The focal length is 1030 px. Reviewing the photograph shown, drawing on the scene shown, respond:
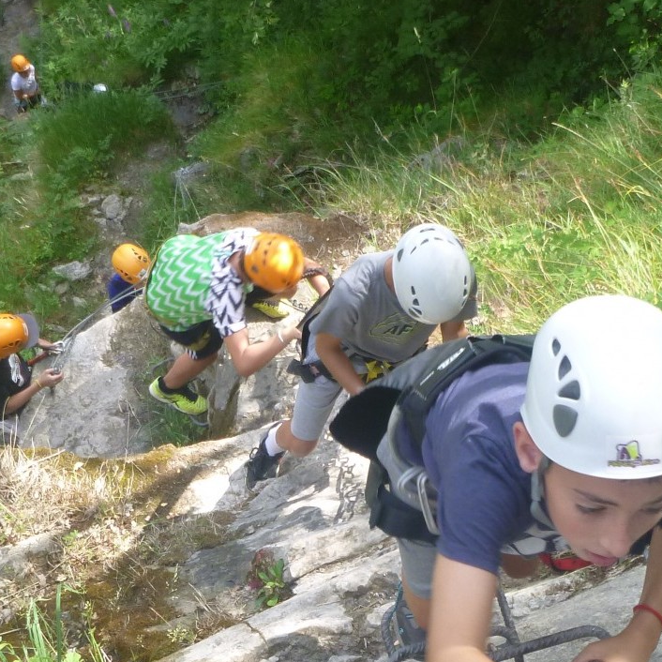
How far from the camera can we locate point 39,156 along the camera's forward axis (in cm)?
1221

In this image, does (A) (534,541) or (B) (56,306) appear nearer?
(A) (534,541)

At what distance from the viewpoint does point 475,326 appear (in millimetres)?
4834

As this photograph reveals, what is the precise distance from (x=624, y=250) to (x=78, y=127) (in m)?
8.80

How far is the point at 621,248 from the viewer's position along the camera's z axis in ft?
15.2

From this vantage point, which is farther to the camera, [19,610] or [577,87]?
[577,87]

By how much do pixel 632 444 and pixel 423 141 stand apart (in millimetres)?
6905

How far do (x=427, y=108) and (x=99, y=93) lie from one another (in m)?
5.07

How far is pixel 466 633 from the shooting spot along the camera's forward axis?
1.68m

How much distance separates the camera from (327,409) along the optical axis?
4.52m

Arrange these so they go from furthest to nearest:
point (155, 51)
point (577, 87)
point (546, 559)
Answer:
1. point (155, 51)
2. point (577, 87)
3. point (546, 559)

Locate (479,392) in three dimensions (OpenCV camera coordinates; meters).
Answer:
(0.29, 0.12, 2.04)

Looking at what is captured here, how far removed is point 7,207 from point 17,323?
18.8 ft

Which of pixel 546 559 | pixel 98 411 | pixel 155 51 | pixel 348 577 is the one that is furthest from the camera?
pixel 155 51

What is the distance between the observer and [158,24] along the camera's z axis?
1290 centimetres

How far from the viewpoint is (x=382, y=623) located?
3.18 metres

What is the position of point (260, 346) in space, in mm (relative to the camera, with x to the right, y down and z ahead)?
(-347, 81, 4992)

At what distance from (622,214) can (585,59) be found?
3.39m

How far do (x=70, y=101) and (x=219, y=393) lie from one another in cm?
745

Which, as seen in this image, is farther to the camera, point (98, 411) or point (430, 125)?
point (430, 125)

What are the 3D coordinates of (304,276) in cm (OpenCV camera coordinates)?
(-14, -27, 516)

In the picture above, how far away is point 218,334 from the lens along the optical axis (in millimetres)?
5575

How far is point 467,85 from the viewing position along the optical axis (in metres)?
8.68
